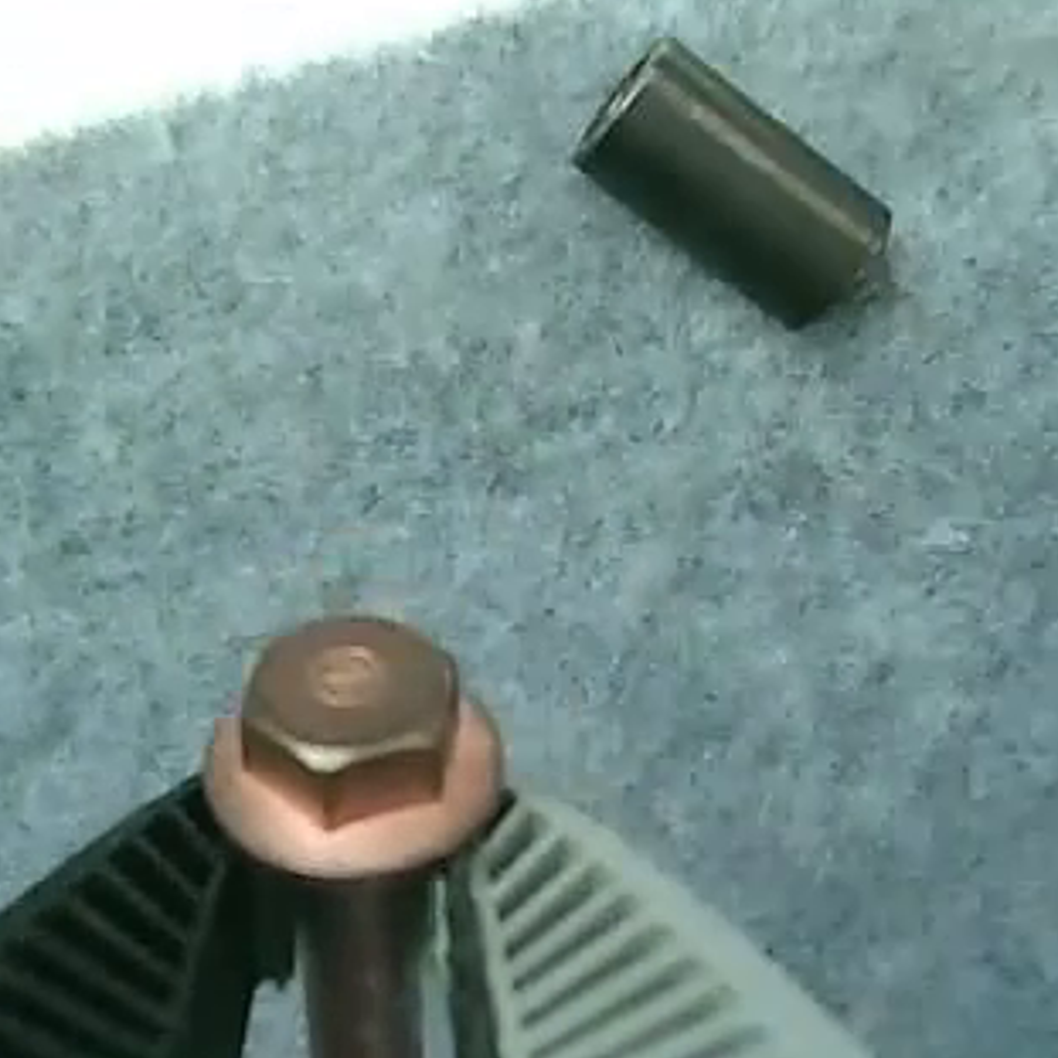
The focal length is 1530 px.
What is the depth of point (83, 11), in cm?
18.6
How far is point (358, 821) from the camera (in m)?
0.11
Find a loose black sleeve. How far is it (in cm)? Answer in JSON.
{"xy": [739, 178], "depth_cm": 17.1}
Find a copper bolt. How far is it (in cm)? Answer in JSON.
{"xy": [362, 893], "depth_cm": 11.2}
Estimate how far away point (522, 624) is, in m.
0.21
